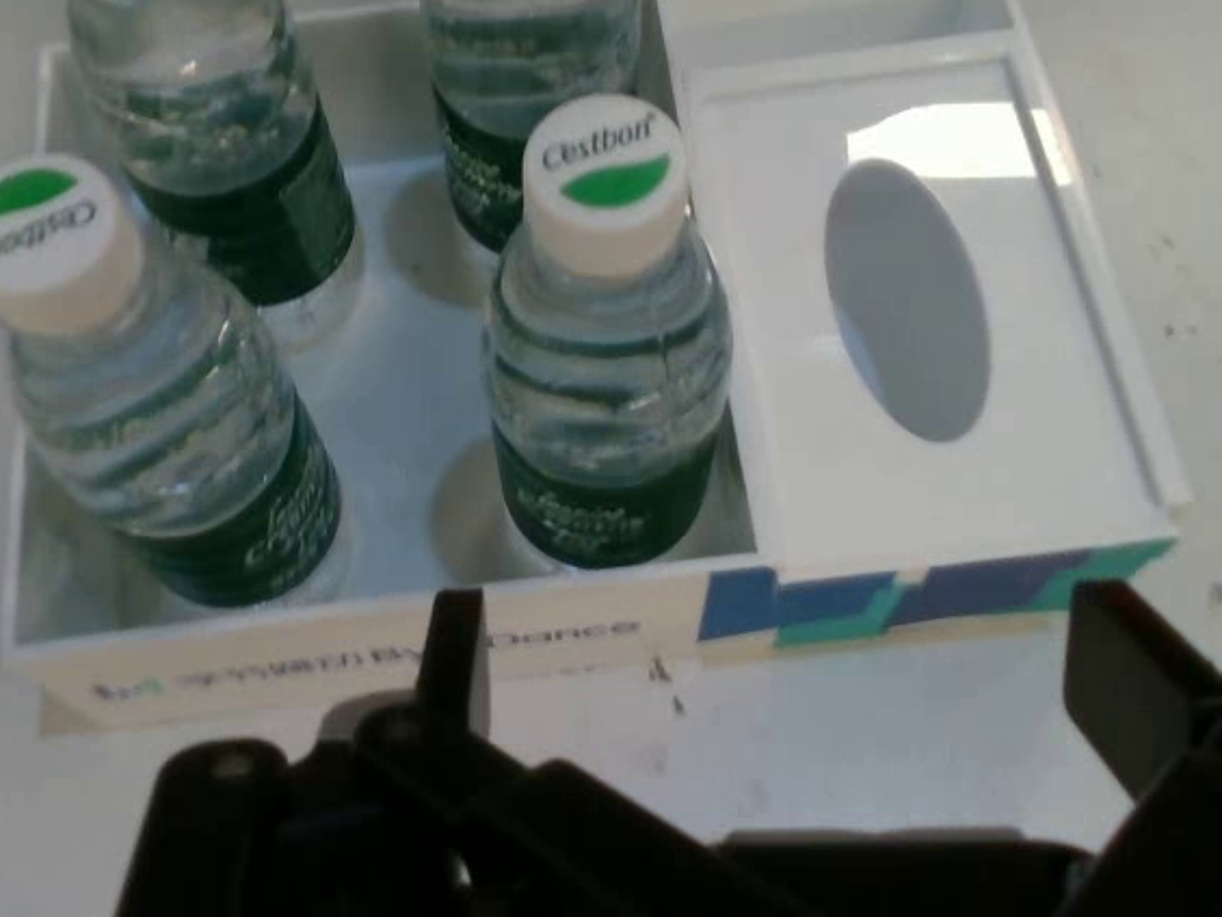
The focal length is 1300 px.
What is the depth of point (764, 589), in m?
0.342
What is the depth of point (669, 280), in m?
0.271
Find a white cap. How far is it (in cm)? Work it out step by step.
Position in the image: (46, 241)
Opposite edges: (0, 172), (101, 323)
Size in pixels = sqrt((101 - 0)^2 + (323 - 172)^2) = 182 px
Actual size: about 3.4 cm
Depth = focal length * actual size / size in pixels = 1300 * 3.4 / 182 = 24.3 cm
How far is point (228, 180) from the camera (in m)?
0.362
